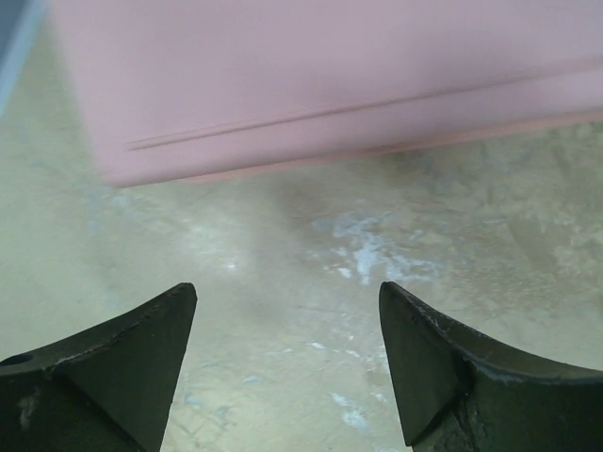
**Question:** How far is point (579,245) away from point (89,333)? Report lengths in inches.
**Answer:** It comes to 9.3 inches.

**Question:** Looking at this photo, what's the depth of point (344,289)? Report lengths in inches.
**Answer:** About 8.7 inches.

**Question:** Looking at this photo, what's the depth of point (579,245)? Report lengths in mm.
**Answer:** It's roughly 202 millimetres from the lens.

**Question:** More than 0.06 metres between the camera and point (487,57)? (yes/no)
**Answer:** Yes

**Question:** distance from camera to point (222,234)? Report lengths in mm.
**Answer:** Approximately 219 millimetres.

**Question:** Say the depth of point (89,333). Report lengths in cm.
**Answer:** 9.1 centimetres or so.

